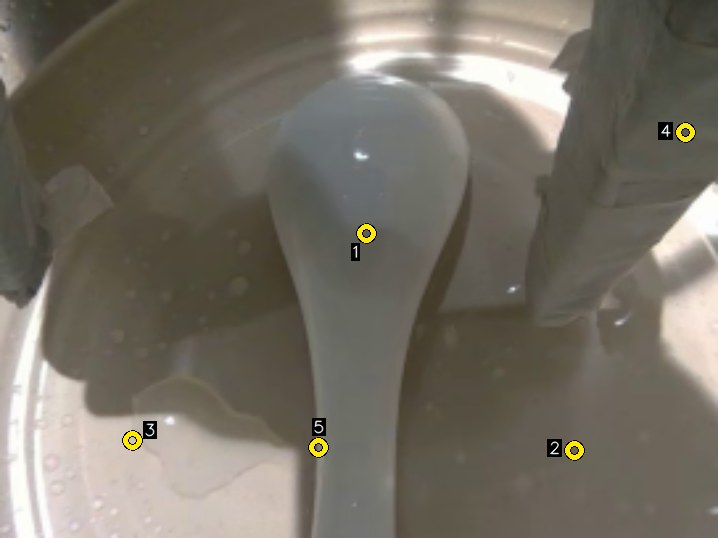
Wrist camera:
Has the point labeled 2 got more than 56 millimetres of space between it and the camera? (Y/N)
Y
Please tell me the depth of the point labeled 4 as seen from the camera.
81 millimetres
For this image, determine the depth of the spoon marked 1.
142 millimetres
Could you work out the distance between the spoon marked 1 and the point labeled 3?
68 millimetres
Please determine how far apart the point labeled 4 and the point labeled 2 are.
74 millimetres
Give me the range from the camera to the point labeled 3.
142 millimetres
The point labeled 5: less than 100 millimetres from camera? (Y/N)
N
